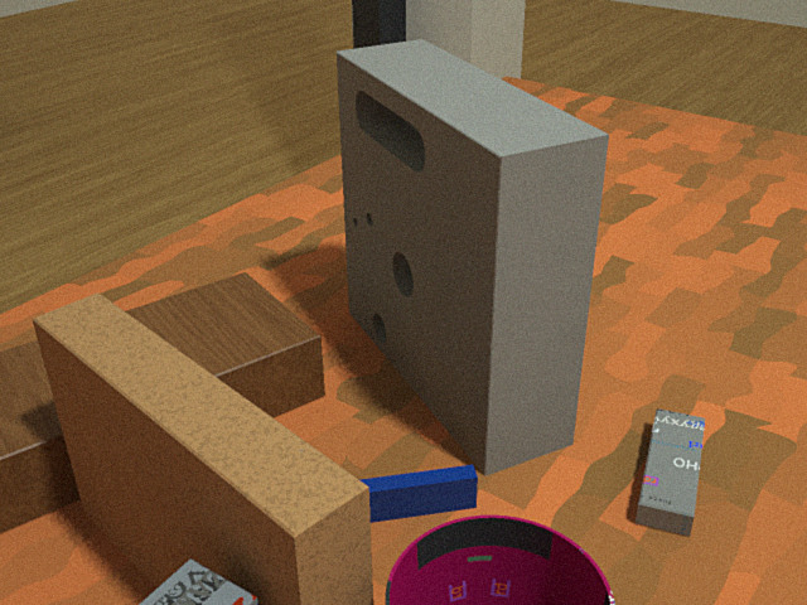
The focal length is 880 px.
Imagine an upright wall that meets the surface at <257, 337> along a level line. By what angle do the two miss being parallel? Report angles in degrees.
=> Approximately 90 deg.
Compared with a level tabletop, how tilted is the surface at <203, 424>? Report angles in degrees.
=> Approximately 0 deg.
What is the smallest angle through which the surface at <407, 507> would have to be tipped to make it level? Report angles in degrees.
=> Approximately 90 deg.
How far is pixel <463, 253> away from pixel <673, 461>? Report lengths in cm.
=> Approximately 13.8cm.
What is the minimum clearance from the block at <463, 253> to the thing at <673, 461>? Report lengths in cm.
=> Approximately 3.6cm.
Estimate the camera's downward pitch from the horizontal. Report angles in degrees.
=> Approximately 31 deg.
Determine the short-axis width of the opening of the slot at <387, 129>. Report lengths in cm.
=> Approximately 2.1cm.
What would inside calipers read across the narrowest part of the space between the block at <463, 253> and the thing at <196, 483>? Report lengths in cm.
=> Approximately 11.6cm.
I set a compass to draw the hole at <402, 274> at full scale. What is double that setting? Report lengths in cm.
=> Approximately 2.4cm.
